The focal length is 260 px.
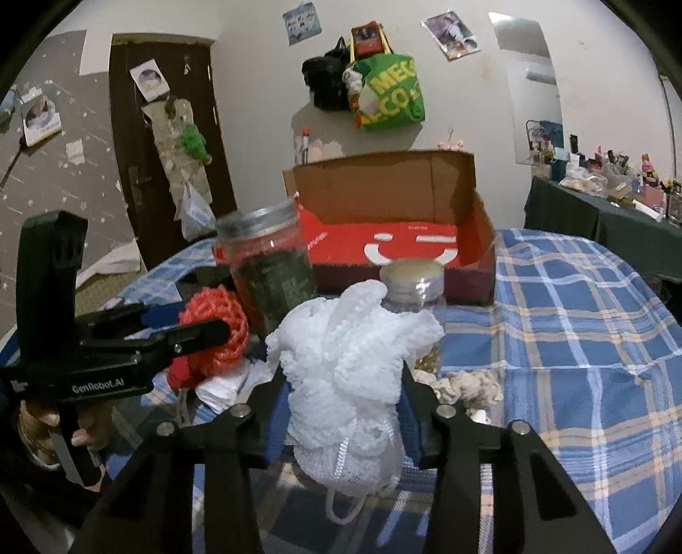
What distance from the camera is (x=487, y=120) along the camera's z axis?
898mm

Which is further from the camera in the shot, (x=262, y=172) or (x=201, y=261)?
(x=262, y=172)

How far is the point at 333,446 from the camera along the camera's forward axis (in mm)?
94

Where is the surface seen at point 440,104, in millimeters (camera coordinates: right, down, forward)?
(477, -924, 943)

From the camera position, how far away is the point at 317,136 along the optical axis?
4.101 ft

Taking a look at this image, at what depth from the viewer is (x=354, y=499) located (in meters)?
0.109

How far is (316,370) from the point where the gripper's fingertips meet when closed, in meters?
0.031

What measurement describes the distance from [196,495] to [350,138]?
1.460 metres

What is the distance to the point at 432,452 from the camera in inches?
2.49

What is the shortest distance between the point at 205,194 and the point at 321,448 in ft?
5.531

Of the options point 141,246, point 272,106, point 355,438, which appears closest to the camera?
point 355,438

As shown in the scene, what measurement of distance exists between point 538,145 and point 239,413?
58.36 inches

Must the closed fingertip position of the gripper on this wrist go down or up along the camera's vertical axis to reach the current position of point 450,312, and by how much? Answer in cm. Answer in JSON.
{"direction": "up", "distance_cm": 2.1}

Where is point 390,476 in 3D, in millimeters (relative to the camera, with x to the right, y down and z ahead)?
(21, 78, 92)

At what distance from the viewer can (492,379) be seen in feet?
0.415

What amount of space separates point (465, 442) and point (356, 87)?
126.3cm

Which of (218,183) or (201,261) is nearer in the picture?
(201,261)

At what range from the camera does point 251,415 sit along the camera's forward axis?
7.4 centimetres

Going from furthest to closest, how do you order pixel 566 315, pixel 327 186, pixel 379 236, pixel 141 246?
pixel 141 246 > pixel 327 186 > pixel 379 236 > pixel 566 315

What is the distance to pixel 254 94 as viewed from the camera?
1197 mm

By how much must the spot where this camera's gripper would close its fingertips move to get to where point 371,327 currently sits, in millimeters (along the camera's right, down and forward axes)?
(12, -23, -18)

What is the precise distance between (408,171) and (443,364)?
36.8cm

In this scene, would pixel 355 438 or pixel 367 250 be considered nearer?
pixel 355 438

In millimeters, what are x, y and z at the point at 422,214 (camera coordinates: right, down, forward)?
(150, -151, 456)

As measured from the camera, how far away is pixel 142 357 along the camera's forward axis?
9.9 cm

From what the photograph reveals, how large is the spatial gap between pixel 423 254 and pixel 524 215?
116.1 centimetres

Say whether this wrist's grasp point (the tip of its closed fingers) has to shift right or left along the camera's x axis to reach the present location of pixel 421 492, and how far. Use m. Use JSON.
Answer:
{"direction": "right", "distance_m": 0.041}
